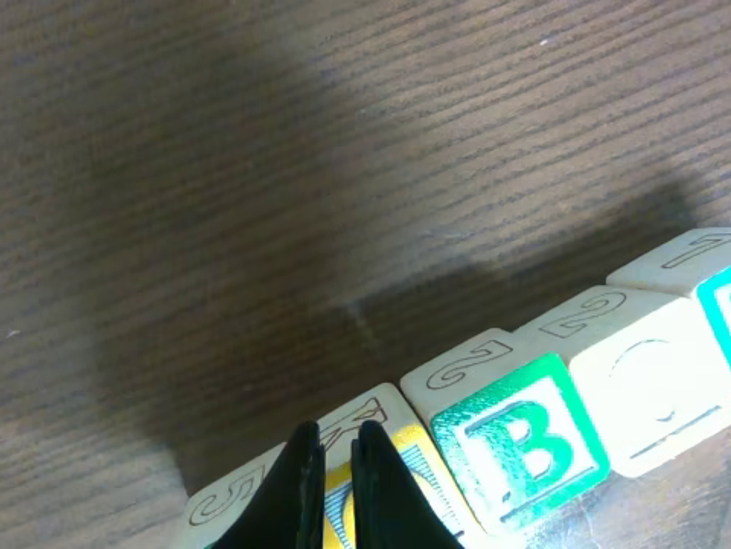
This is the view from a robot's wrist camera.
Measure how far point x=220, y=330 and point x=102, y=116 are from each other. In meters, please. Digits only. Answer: 0.058
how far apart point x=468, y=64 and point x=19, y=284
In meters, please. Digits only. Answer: 0.122
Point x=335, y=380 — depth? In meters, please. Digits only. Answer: 0.125
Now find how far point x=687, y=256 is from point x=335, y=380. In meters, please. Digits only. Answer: 0.089
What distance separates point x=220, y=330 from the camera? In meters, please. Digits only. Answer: 0.120
